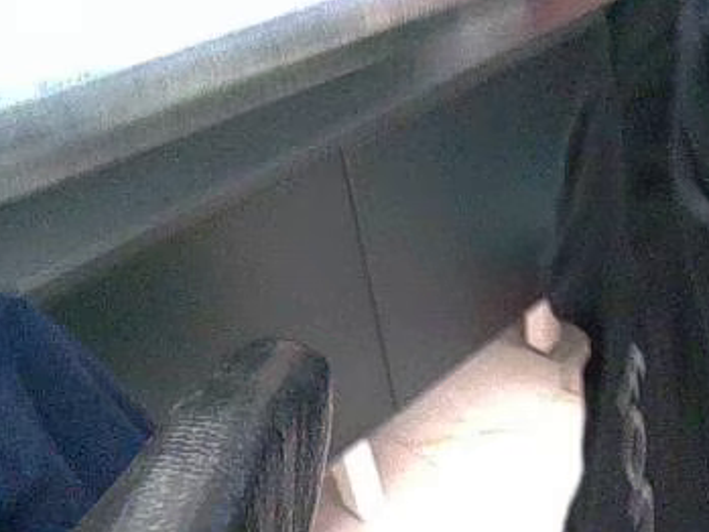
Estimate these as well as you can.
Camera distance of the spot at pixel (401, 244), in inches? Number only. 31.8
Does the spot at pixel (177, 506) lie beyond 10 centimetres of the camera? No
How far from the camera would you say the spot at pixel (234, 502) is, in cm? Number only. 6.5
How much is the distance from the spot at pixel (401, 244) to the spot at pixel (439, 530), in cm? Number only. 40.4
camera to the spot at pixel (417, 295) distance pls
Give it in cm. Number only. 83.6
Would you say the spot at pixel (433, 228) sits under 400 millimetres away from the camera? No
